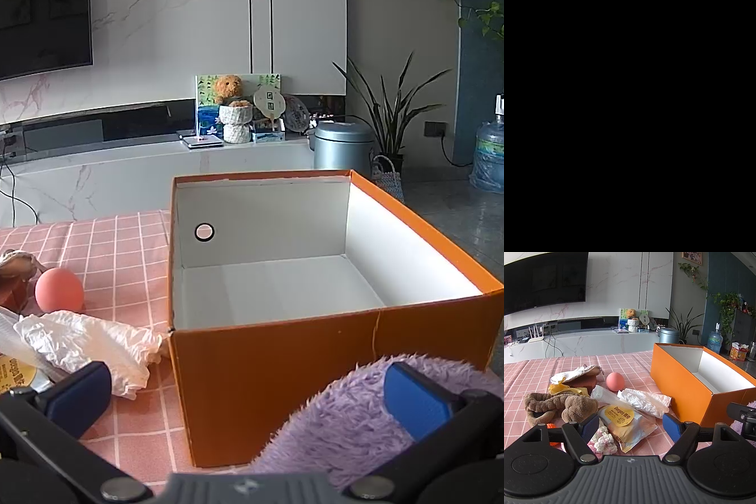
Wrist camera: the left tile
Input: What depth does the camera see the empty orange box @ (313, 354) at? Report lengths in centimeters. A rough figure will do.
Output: Relative to the camera, the empty orange box @ (313, 354) sits at a depth of 20 centimeters.
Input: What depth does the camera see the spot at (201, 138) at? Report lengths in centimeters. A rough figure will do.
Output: Relative to the camera, the spot at (201, 138) sits at a depth of 174 centimeters.
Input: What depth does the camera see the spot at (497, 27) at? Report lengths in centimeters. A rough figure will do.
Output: Relative to the camera, the spot at (497, 27) sits at a depth of 196 centimeters.
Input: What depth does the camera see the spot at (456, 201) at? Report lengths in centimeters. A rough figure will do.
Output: Relative to the camera, the spot at (456, 201) sits at a depth of 202 centimeters.
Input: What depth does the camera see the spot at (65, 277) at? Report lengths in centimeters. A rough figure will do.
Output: Relative to the camera, the spot at (65, 277) sits at a depth of 40 centimeters.
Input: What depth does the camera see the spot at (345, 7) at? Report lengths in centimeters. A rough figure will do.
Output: Relative to the camera, the spot at (345, 7) sits at a depth of 175 centimeters.
